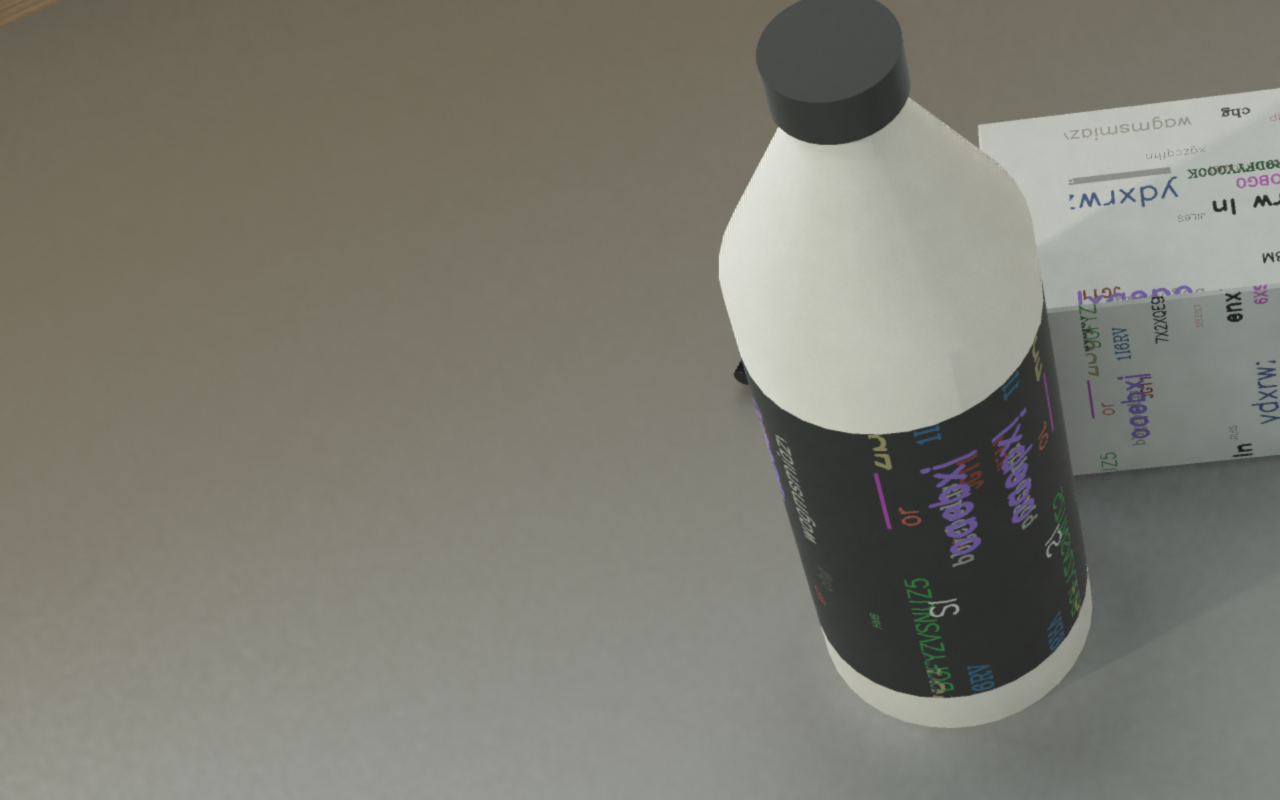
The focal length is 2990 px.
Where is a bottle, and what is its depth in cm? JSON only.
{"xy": [905, 381], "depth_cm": 63.7}
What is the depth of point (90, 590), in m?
0.835
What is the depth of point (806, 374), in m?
0.641
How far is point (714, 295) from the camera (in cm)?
85.2
